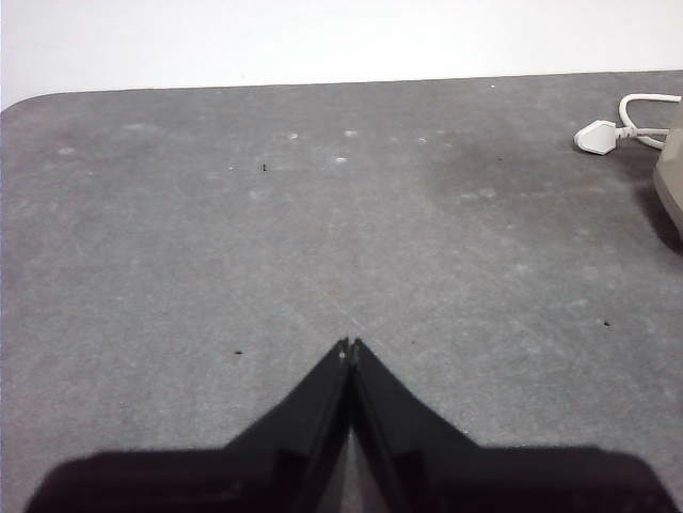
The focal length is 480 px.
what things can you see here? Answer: i can see a black gripper, a white plug with a cable, part of a beige object and a grey surface with a few small specks.
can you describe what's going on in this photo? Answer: a mostly empty grey surface with some light scuffs and tiny dark specks stretches back to a plain white background. the dark jaws of a gripper reach in from the bottom edge. over on the right there's a white plug with its cable, beside a beige object that's partly cut off.
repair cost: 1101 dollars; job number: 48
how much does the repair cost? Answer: the repair costs 1101 dollars.
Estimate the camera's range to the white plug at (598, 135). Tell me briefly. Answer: It's roughly 489 mm from the lens.
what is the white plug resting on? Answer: it's resting on the grey surface.
